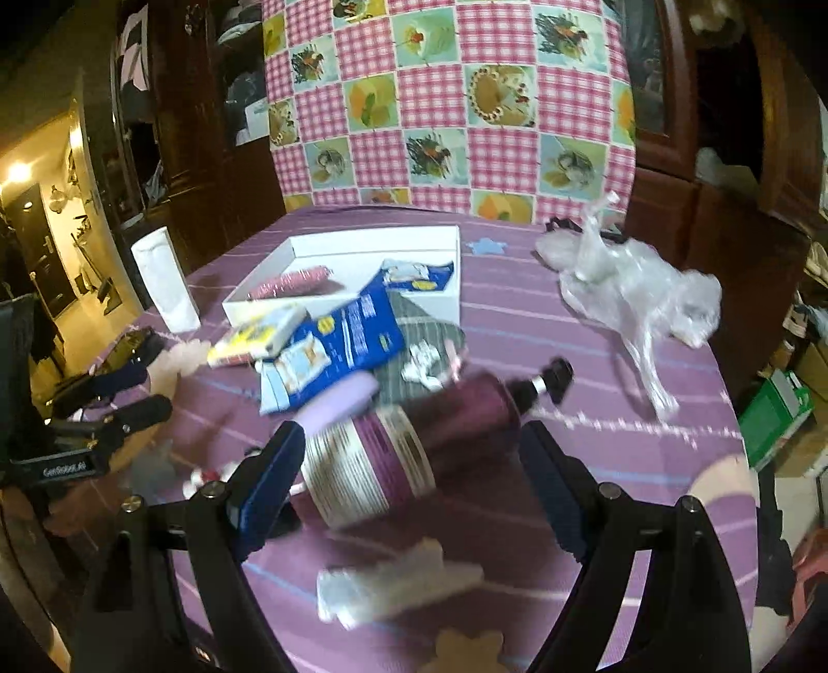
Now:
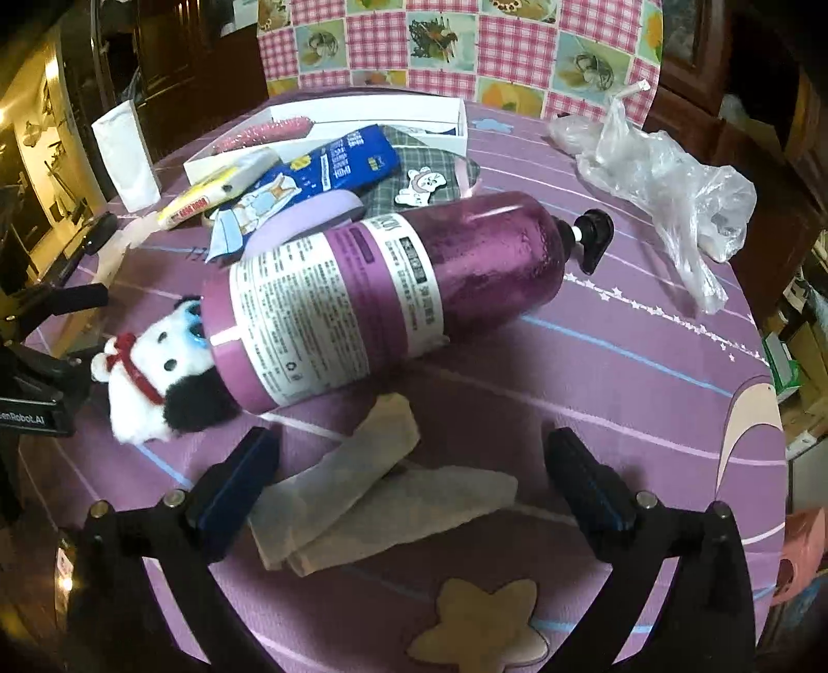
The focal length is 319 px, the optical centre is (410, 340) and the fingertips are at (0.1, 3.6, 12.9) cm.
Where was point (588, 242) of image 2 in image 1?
[552, 386]
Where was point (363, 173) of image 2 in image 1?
[376, 352]
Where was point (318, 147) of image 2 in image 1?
[338, 306]
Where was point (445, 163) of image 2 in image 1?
[438, 335]
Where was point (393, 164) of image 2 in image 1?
[398, 344]
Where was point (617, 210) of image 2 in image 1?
[594, 327]
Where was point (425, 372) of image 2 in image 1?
[428, 499]
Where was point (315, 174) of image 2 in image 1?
[340, 344]
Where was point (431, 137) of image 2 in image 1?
[429, 296]
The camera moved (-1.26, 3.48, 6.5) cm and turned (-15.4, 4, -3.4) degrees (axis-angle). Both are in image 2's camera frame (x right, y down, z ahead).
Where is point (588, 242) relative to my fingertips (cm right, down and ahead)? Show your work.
Same point in image 1: (552, 386)
Lens distortion: too large to triangulate
Estimated depth ~ 14.8 cm
Right of the camera ~ 9.7 cm
Down from the camera ~ -5.4 cm
From the fingertips = (right, down, depth) - fingertips = (9.7, -5.4, 14.8) - (0.1, 3.6, 12.9) = (9.6, -9.0, 1.9) cm
Between the fingers? no
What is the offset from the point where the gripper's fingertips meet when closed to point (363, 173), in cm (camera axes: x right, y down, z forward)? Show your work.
Same point in image 1: (376, 352)
Lens distortion: too large to triangulate
Estimated depth ~ 14.8 cm
Right of the camera ~ -2.4 cm
Down from the camera ~ -8.7 cm
From the fingertips = (right, down, depth) - fingertips = (-2.4, -8.7, 14.8) - (0.1, 3.6, 12.9) = (-2.5, -12.3, 1.9) cm
Between the fingers? no
